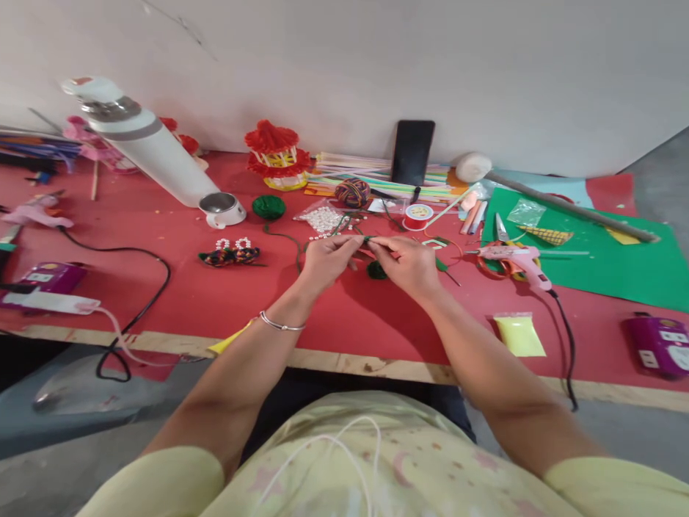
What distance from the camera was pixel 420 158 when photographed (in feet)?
1.574

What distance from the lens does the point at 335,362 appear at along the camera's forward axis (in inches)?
13.13

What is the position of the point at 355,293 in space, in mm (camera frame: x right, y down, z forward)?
(19, 77, 388)

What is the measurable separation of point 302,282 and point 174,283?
26.0 cm

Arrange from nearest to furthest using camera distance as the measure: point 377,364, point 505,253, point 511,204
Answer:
point 377,364 < point 505,253 < point 511,204

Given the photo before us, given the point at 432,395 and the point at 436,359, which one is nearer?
the point at 436,359

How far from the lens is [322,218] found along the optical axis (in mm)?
471

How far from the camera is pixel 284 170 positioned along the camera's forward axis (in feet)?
1.546

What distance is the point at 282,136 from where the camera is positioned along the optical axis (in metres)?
0.420

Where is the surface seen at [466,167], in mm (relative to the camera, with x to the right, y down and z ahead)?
(266, -261, 483)

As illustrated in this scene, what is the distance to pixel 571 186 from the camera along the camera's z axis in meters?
0.508

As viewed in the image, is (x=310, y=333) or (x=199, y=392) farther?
(x=310, y=333)

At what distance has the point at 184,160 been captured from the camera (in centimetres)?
41.7

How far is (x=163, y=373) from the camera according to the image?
982 millimetres

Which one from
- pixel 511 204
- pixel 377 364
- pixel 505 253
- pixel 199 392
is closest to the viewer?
pixel 199 392

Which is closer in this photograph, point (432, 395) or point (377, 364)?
point (377, 364)

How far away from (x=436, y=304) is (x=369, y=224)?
25.7 cm

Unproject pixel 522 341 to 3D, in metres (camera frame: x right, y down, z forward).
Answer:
(0.265, 0.164, 0.325)

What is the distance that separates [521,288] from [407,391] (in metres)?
0.314

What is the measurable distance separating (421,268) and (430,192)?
30.7 cm

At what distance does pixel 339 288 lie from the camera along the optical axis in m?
0.395

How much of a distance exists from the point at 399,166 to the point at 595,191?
18.20 inches

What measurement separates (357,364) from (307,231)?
319 millimetres
